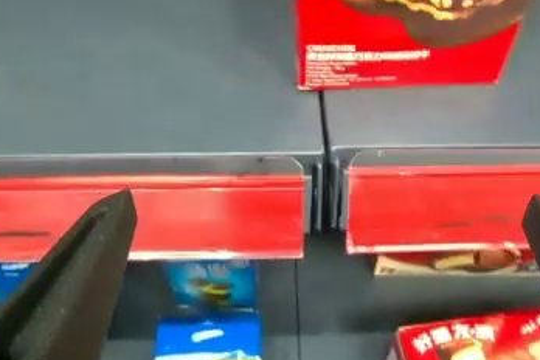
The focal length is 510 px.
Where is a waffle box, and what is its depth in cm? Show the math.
Pixel: (411, 10)
Edges: (298, 17), (522, 17)
Size in the image = 522 - 298 = 224 px
True size ~ 9.4 cm
Distance from the camera = focal length * true size / size in the image = 510 * 9.4 / 224 = 21.4 cm
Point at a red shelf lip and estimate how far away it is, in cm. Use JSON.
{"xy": [439, 207], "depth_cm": 21.9}
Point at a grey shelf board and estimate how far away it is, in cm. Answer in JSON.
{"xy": [56, 59], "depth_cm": 25.3}
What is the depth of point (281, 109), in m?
0.231
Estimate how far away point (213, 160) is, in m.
0.214
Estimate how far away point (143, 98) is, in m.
0.236
